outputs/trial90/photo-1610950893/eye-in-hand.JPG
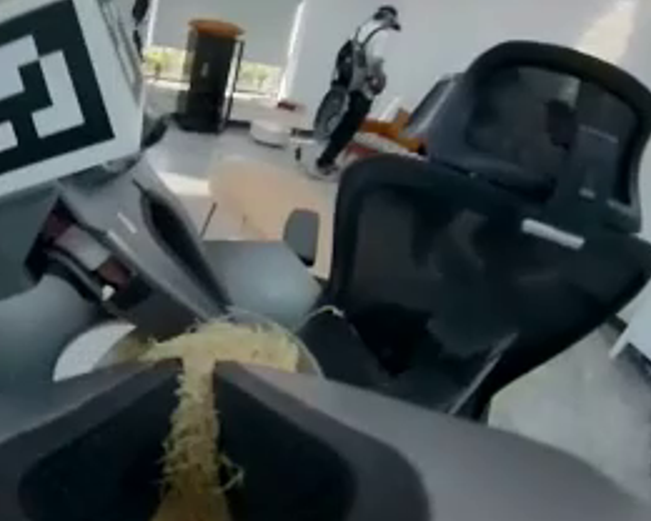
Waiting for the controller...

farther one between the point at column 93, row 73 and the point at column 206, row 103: The point at column 206, row 103.
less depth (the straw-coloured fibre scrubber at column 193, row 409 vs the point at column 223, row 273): The straw-coloured fibre scrubber at column 193, row 409.
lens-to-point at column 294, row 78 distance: 399.3 centimeters.
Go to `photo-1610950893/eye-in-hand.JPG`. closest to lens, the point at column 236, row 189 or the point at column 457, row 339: The point at column 457, row 339.
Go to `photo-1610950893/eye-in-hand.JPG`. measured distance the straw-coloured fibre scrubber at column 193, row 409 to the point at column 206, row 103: 388.5 centimeters.
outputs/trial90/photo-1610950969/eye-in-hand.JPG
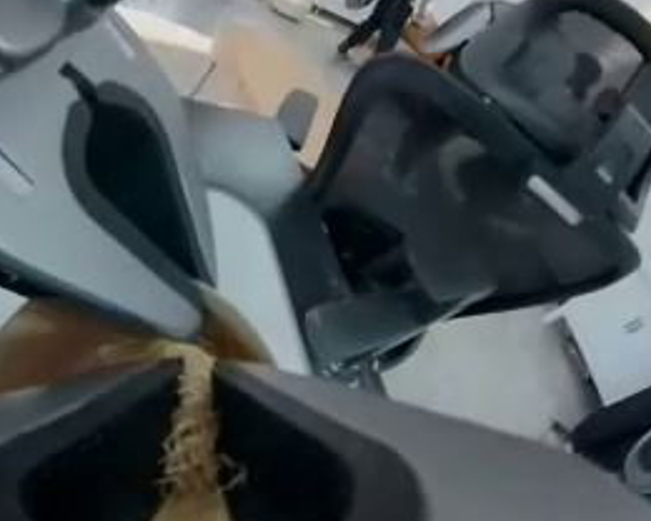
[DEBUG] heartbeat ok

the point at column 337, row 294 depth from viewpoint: 48.7 centimeters.
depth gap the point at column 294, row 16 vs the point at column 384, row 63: 288.7 centimeters.
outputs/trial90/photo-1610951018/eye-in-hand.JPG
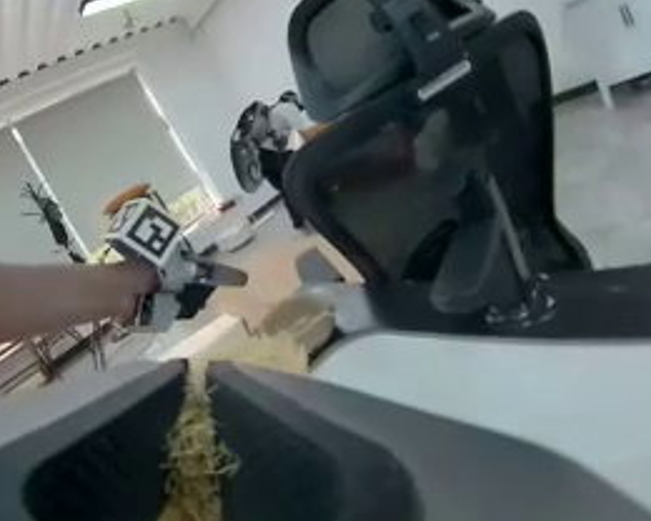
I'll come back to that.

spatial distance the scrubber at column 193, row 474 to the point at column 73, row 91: 439.6 centimeters.
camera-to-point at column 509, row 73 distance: 58.5 centimeters.
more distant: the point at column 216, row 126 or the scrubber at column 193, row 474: The point at column 216, row 126.
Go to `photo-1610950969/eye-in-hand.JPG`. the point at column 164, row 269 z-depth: 12.3 centimeters.
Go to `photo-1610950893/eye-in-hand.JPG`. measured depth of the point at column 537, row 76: 43.5 centimeters.
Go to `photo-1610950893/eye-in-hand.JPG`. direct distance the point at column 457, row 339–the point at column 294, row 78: 425.5 centimeters.
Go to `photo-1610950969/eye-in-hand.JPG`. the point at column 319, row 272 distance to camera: 49.4 centimeters.
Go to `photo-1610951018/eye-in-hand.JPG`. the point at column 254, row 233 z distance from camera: 420.4 centimeters.
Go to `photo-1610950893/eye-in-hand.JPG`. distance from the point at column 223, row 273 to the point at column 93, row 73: 50.2 centimeters.
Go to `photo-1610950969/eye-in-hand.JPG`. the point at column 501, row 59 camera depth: 39.6 centimeters.
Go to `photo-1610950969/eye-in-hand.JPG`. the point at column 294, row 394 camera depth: 7.4 centimeters.
